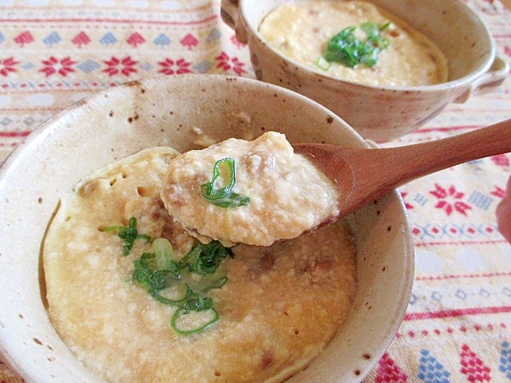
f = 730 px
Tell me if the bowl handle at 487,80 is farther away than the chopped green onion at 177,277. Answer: yes
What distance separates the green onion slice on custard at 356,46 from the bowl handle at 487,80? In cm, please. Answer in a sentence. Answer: The distance separating the green onion slice on custard at 356,46 and the bowl handle at 487,80 is roughly 6.2 centimeters.
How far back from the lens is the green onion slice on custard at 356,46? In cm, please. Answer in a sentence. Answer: The depth of the green onion slice on custard at 356,46 is 34.0 centimeters.
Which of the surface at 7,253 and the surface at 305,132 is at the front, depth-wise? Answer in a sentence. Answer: Looking at the surface at 7,253 and the surface at 305,132, what sits nearer the lens is the surface at 7,253.
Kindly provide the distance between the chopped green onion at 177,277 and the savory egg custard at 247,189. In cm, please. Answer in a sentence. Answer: From the chopped green onion at 177,277 to the savory egg custard at 247,189 it is 4.0 centimeters.
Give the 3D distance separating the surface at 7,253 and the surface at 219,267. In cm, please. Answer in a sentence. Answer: In the real scene, the surface at 7,253 and the surface at 219,267 are separated by 7.1 centimeters, point to point.
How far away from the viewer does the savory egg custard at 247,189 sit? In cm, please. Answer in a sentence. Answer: The distance from the camera to the savory egg custard at 247,189 is 24.2 centimeters.
